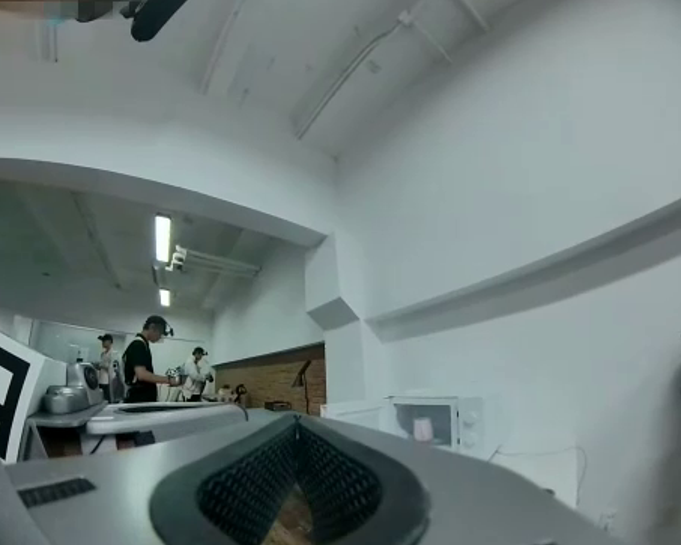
closer one (point column 272, row 322, point column 278, row 166) = Point column 278, row 166.
distance from camera to point column 245, row 184 = 1.43 m.
point-to-point distance point column 272, row 322–point column 405, row 309 = 1.89 m.
